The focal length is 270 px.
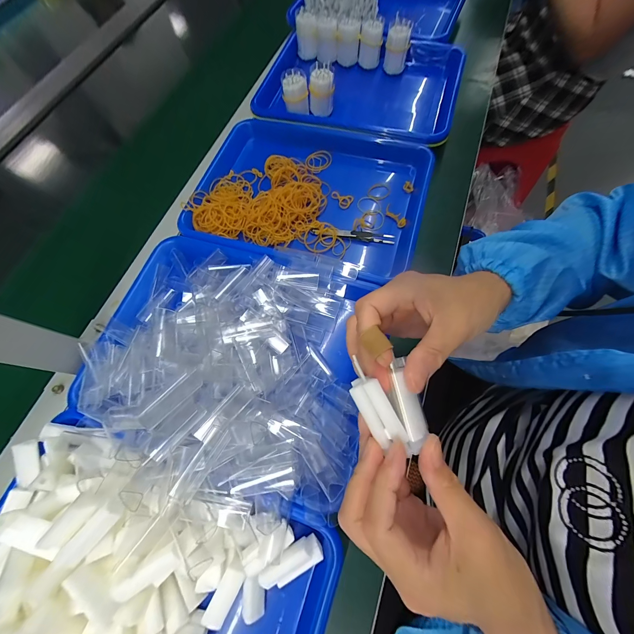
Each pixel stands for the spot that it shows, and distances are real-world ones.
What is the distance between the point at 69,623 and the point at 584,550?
0.371 metres

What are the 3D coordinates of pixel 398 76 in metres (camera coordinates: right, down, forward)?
(0.151, -0.445, 0.498)

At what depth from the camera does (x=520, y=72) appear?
0.702 m

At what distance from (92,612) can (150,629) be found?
50 millimetres

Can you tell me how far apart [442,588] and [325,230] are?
0.366 meters

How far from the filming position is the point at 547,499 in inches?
7.80

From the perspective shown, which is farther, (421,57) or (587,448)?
(421,57)

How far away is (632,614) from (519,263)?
0.219 metres

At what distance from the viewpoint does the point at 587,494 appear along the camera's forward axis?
181 millimetres

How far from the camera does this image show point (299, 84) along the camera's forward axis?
15.98 inches

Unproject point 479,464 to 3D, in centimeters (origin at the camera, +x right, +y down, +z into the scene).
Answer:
(18.7, 17.1, 30.9)

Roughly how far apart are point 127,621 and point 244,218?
0.420 meters

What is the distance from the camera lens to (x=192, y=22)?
155.2 cm

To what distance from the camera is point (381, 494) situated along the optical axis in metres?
0.160

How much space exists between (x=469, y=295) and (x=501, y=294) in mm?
34

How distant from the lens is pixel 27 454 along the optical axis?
0.269 metres

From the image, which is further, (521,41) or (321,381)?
(521,41)

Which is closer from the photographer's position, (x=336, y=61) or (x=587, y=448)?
(x=587, y=448)

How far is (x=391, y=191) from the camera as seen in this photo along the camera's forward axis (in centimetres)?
41.0

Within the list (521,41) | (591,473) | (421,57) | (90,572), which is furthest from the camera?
(521,41)

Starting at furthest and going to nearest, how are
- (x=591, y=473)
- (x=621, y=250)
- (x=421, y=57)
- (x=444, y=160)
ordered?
(x=421, y=57)
(x=444, y=160)
(x=621, y=250)
(x=591, y=473)

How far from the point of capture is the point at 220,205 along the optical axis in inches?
15.15

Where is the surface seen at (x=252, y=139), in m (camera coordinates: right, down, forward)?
(-0.110, -0.303, 0.457)
